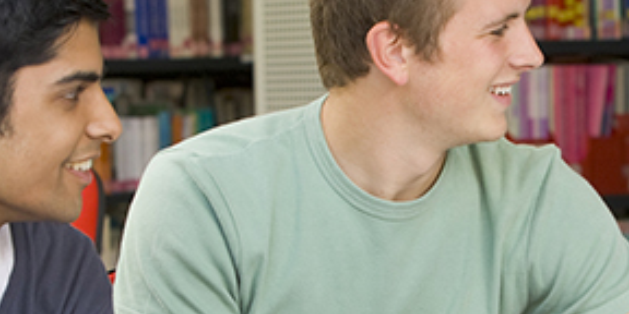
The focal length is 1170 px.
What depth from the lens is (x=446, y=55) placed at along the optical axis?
1519 mm

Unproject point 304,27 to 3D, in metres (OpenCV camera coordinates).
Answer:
(-0.03, -0.34, 3.09)

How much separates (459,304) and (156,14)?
262cm

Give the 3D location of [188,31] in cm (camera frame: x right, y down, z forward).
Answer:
(-43, -43, 397)

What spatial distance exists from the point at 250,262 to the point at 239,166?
125mm

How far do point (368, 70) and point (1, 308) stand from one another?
0.57 metres

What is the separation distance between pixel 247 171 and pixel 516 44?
1.29 ft

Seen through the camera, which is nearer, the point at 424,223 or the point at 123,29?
the point at 424,223

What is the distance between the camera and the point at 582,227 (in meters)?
1.56

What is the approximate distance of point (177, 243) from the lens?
139 cm

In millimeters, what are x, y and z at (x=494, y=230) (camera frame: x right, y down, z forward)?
(232, 95, 1525)

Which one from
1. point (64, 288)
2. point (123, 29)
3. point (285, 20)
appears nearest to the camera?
point (64, 288)

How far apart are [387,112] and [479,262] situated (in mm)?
227

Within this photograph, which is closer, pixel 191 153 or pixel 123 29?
pixel 191 153

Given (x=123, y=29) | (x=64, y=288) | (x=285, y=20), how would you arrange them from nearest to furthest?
(x=64, y=288) < (x=285, y=20) < (x=123, y=29)

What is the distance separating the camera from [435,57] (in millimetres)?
1518

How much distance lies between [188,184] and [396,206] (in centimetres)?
26

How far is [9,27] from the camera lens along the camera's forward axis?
4.07 ft

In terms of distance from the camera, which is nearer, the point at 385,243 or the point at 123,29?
the point at 385,243

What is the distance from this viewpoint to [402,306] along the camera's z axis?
57.9 inches

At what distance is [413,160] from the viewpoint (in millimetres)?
1502

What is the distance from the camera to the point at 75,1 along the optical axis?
50.5 inches

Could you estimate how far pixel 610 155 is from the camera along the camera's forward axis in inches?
138
